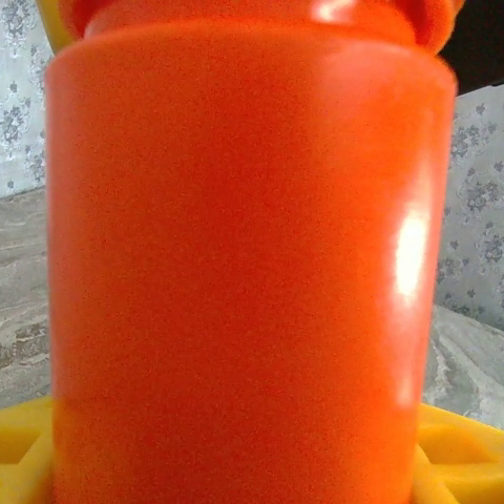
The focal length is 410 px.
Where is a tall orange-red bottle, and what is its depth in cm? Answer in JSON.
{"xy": [249, 149], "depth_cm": 4.1}
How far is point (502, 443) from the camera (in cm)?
6.6
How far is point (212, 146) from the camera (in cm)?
4.2
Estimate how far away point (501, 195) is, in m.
0.601
